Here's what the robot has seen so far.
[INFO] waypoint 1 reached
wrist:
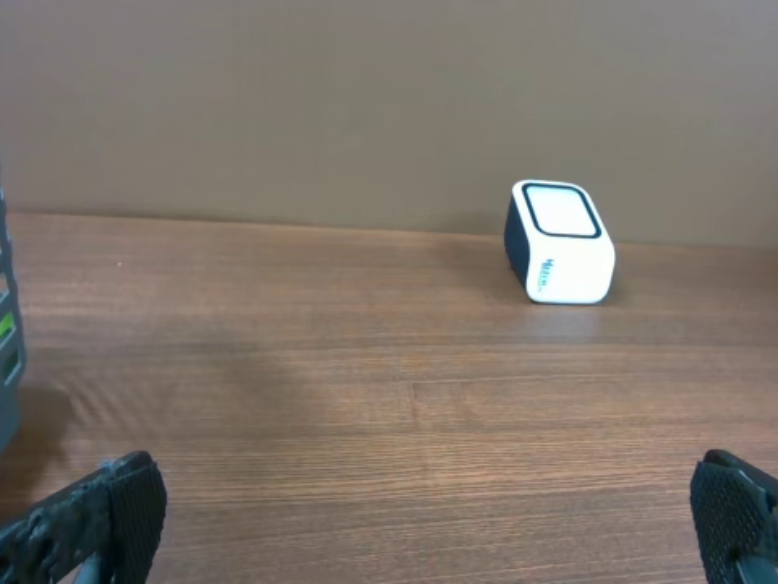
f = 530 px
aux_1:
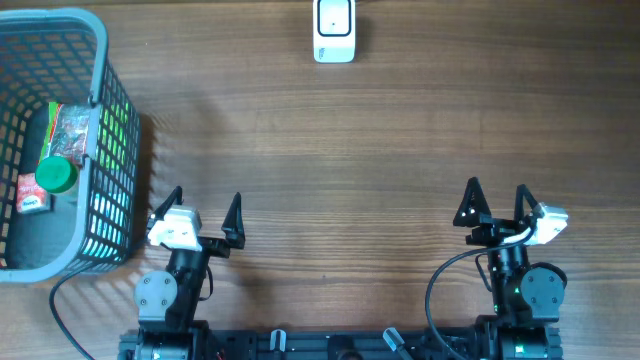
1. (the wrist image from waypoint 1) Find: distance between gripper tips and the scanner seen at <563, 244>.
The gap is 431 mm.
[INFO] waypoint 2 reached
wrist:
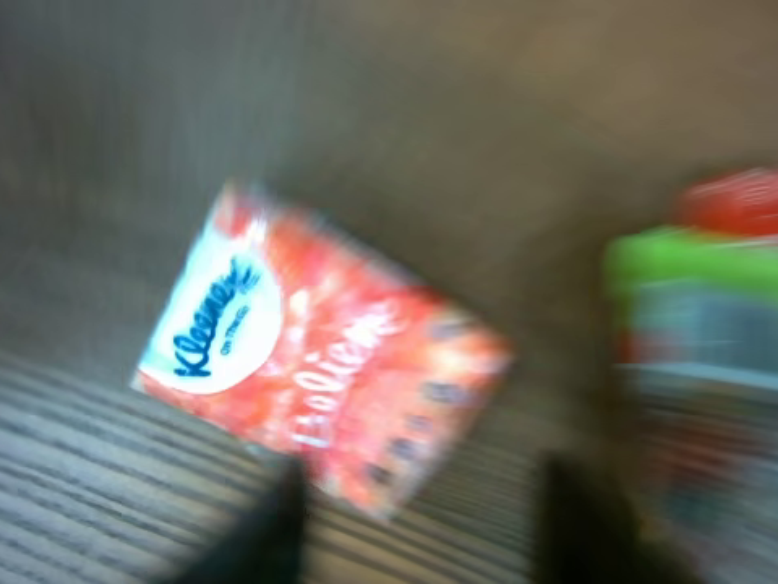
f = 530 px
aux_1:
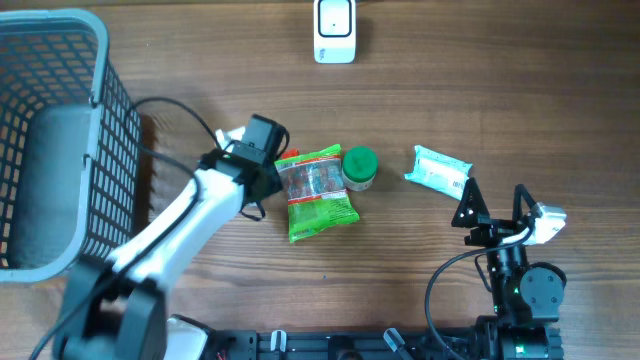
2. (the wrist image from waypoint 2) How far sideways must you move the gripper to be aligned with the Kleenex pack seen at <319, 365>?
About 26 mm left, I think.
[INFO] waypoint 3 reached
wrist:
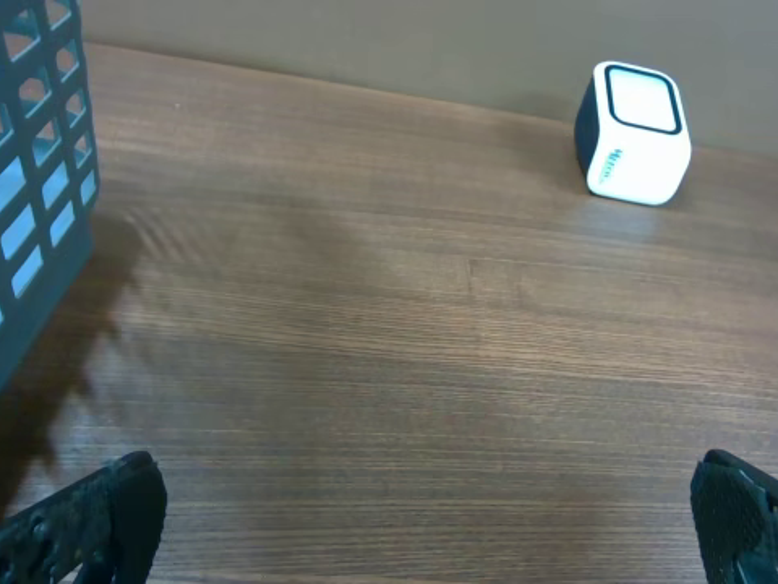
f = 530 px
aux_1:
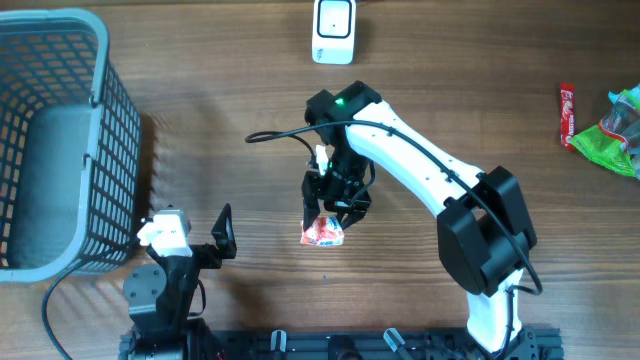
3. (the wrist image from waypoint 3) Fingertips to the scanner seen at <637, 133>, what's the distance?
About 449 mm from the scanner seen at <637, 133>.
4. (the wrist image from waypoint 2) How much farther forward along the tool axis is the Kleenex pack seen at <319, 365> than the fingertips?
The Kleenex pack seen at <319, 365>: 34 mm.
